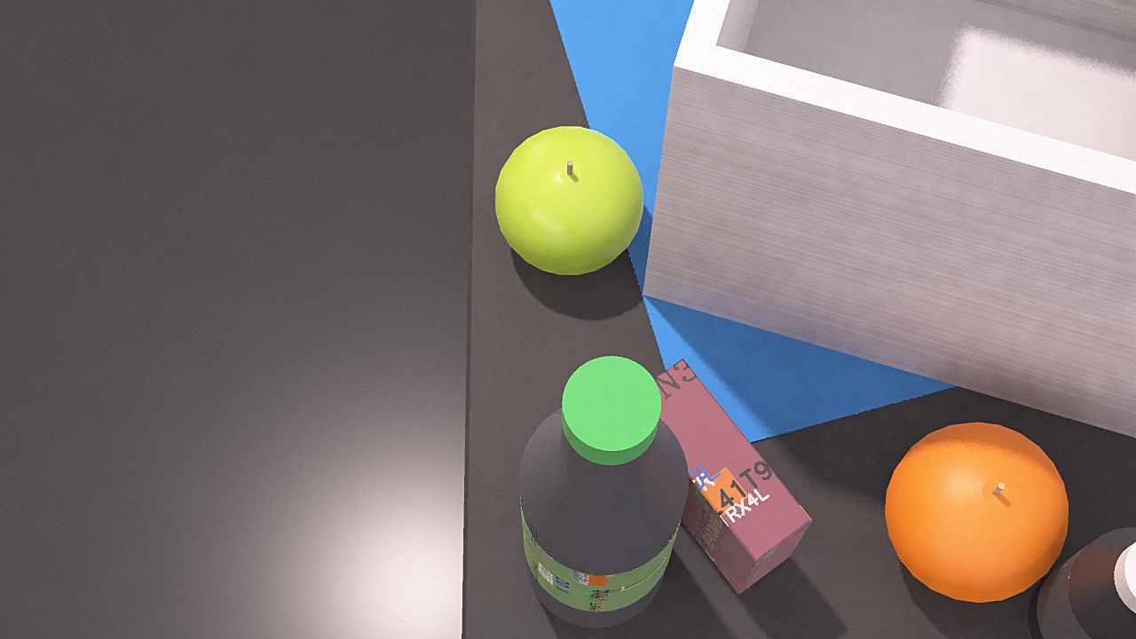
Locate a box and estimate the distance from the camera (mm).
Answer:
(728, 485), 689 mm

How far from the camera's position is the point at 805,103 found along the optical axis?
57.8 centimetres

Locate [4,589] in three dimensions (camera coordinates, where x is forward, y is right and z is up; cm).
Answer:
(152.6, -48.9, -23.5)

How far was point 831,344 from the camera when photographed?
0.775m

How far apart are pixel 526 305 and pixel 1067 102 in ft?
0.886

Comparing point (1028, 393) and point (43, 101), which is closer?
point (1028, 393)

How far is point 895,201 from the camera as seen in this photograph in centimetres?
62.5

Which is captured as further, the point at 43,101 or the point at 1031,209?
the point at 43,101

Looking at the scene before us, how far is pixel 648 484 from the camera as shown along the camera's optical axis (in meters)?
0.583

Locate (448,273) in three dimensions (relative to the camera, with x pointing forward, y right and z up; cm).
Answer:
(162.6, -11.0, 4.2)

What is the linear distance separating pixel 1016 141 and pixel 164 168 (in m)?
1.211

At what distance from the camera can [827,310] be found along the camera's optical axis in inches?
29.09

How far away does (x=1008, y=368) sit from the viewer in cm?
73.8

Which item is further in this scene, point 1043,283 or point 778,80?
point 1043,283

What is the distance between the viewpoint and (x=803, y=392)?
77.4cm

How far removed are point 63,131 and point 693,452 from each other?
113.6 centimetres

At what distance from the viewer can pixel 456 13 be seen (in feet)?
5.629

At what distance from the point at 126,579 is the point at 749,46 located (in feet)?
3.009
